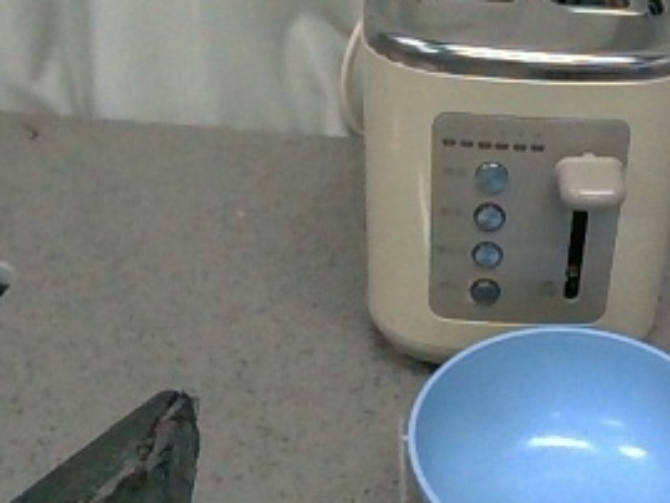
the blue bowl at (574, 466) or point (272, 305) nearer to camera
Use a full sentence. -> Between the blue bowl at (574, 466) and point (272, 305), the one more in the foreground is the blue bowl at (574, 466).
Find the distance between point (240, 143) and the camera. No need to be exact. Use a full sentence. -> The estimated depth of point (240, 143) from the camera is 29in.
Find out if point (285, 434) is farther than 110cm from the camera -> No.
